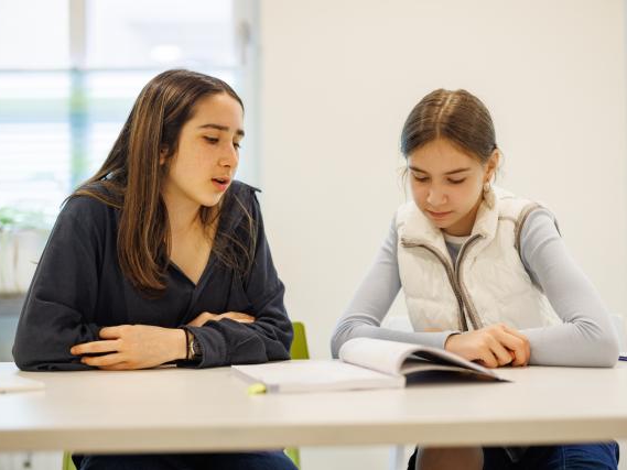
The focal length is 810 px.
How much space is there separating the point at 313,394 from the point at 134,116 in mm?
838

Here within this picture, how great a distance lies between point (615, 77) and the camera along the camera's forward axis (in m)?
3.17

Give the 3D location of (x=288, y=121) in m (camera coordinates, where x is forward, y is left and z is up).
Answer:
(3.17, 0.10, 0.45)

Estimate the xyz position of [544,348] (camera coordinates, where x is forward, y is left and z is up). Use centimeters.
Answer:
(144, -42, -20)

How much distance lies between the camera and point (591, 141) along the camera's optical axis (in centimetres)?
317

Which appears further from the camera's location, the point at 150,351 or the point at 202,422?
the point at 150,351

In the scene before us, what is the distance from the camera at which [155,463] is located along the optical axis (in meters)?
1.24

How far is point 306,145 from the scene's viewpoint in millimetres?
3172

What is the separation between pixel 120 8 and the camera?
3.41m

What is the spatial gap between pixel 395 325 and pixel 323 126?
1321 millimetres

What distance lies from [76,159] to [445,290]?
80.4 inches

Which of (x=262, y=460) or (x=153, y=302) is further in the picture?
(x=153, y=302)

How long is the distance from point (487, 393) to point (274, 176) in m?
2.18

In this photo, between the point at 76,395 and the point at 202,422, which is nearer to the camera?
the point at 202,422

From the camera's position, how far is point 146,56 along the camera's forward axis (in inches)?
132

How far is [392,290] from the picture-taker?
6.07 ft

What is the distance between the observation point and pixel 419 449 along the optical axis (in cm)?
149

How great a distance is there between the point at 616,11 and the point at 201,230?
7.27 ft

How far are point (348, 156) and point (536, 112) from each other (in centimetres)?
76

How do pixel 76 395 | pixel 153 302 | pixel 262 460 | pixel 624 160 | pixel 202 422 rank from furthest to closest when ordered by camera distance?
pixel 624 160 → pixel 153 302 → pixel 262 460 → pixel 76 395 → pixel 202 422

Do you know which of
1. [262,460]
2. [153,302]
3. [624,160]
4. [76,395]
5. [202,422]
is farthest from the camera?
[624,160]

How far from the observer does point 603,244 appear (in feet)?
10.3

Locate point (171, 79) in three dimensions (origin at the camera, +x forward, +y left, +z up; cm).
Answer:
(169, 30, 33)
